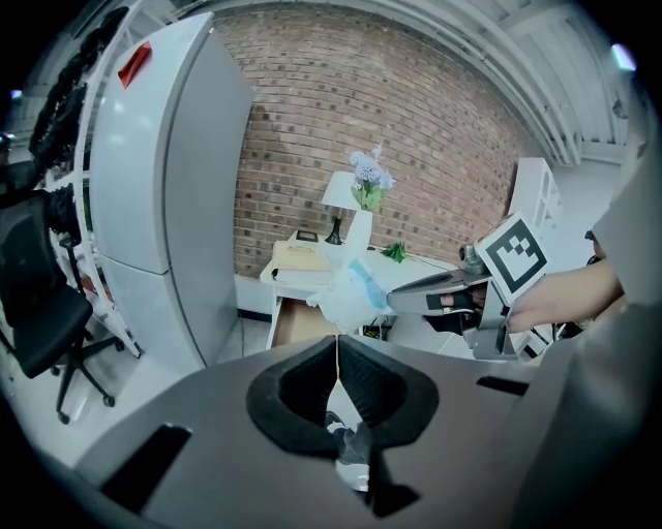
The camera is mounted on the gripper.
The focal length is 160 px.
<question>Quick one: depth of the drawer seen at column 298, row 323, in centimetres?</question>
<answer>About 57 centimetres</answer>
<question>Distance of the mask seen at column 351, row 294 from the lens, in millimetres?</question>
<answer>About 219 millimetres</answer>
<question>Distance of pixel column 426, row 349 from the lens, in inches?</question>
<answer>About 31 inches</answer>
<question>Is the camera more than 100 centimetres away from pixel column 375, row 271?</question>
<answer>No</answer>
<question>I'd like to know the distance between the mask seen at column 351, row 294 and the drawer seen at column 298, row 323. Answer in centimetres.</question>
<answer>About 43 centimetres</answer>
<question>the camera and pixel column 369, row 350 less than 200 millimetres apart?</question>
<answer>Yes</answer>
